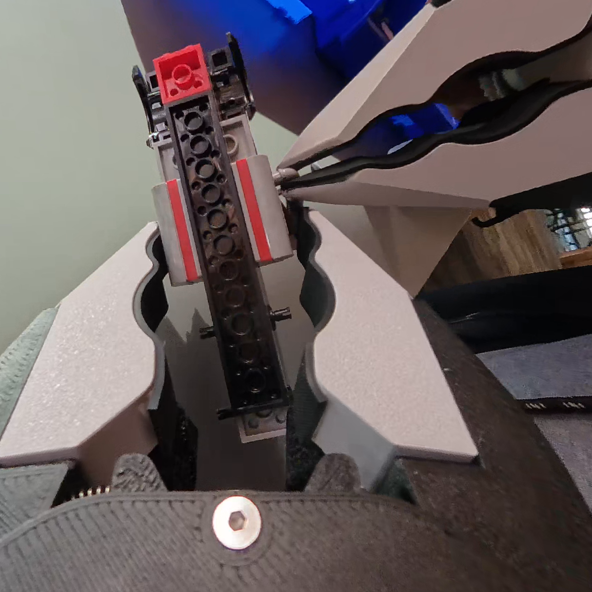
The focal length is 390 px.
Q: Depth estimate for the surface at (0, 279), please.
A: 114 mm
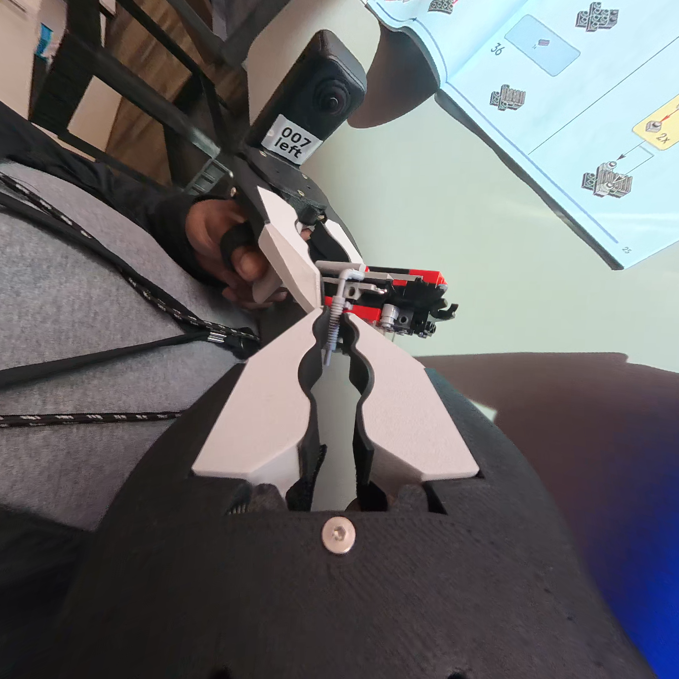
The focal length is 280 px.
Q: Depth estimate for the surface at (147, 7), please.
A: 3127 mm
